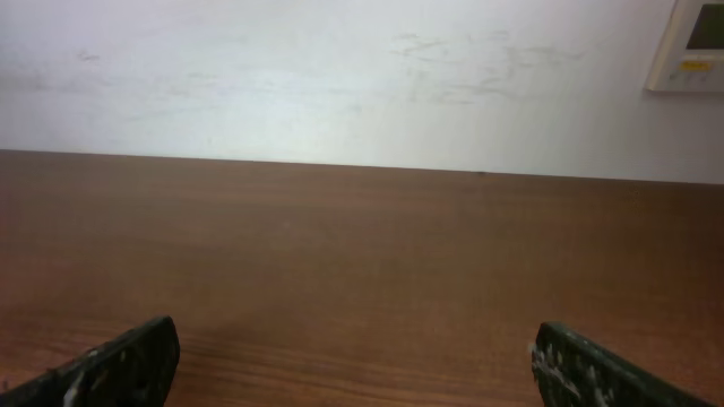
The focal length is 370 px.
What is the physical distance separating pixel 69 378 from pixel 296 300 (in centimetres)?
29.7

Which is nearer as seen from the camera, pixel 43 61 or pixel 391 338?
pixel 391 338

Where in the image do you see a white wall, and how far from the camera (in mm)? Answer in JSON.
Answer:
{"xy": [338, 78], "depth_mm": 572}

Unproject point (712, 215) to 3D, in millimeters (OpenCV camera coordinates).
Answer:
(476, 17, 491)

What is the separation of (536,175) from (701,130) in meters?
0.234

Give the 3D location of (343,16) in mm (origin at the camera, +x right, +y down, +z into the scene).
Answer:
(-22, -270, 529)

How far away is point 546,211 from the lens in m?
0.497

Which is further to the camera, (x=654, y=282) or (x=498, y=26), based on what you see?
(x=498, y=26)

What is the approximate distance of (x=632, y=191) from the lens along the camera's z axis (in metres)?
0.552

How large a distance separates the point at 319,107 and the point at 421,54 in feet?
0.584

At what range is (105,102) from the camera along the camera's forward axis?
640 mm

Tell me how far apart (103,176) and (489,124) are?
63.2 cm

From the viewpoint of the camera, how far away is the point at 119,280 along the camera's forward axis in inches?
14.81

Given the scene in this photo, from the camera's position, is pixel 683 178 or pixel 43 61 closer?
pixel 683 178

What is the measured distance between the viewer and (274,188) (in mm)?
565

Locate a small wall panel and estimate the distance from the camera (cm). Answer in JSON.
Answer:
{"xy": [690, 45], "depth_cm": 48.2}

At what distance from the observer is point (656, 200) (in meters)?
0.526

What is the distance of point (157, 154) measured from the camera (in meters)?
0.676

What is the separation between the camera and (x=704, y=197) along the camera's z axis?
0.537 metres
